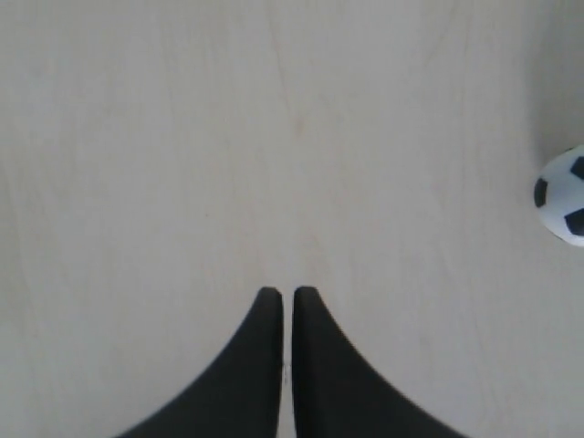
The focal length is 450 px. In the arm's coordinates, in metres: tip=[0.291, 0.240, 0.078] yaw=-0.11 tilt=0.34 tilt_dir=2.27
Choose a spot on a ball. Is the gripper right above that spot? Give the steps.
Ball: at (558, 193)
Spot straight below the gripper: (332, 249)
Gap right in the picture ≈ 0.078 m
Gap up in the picture ≈ 0.031 m
Picture right, in the arm's axes = (cos(yaw), sin(yaw)) = (cos(-0.11), sin(-0.11)) = (0.994, -0.110)
Picture up, in the arm's axes = (-sin(yaw), cos(yaw)) = (0.110, 0.994)
Move = gap right * picture right + gap up * picture up = 0.078 * (0.994, -0.110) + 0.031 * (0.110, 0.994) = (0.081, 0.022) m
Target = tip + move = (0.291, 0.240) + (0.081, 0.022) = (0.372, 0.262) m
Length of the move = sqrt(0.081^2 + 0.022^2) = 0.084 m
Lined up (within 0.02 m)? 0.084 >= 0.02, so no
